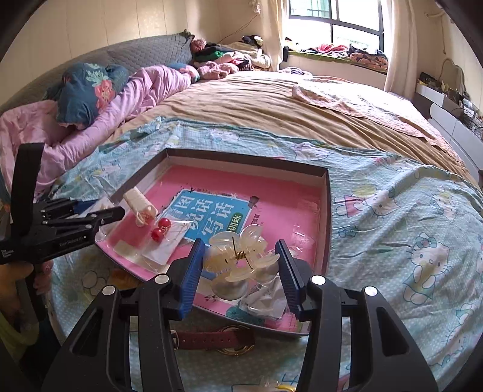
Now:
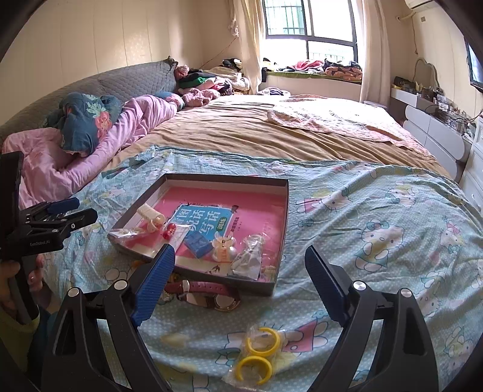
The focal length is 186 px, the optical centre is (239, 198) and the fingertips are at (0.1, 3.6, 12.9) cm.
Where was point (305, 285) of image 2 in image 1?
[345, 326]
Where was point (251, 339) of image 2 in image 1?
out of view
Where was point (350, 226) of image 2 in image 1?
[399, 241]
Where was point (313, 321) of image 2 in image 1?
[347, 375]
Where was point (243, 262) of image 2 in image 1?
[266, 294]
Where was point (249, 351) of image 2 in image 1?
out of view
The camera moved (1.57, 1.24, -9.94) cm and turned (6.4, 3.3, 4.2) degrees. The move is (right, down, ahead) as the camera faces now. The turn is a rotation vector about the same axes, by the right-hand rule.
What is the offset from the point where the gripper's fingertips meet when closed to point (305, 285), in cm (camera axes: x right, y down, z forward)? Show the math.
Same point in image 1: (345, 326)
Lens distortion: too large to triangulate
Depth ≈ 21.5 cm
Right of the camera ≈ 8.8 cm
Down from the camera ≈ 11.6 cm
Offset = (right, down, depth) − fingertips = (8.8, 11.6, 21.5) − (0.1, 3.6, 12.9) = (8.7, 8.0, 8.6) cm
If I closed now, would that point be between the fingertips? no
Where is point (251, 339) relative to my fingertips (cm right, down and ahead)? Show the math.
Same point in image 1: out of view, so can't triangulate
Depth ≈ 16.3 cm
Right of the camera ≈ 1.3 cm
Down from the camera ≈ 15.9 cm
Offset = (right, down, depth) − fingertips = (1.3, 15.9, 16.3) − (0.1, 3.6, 12.9) = (1.2, 12.3, 3.4) cm
If I closed now, would that point be between the fingertips? no
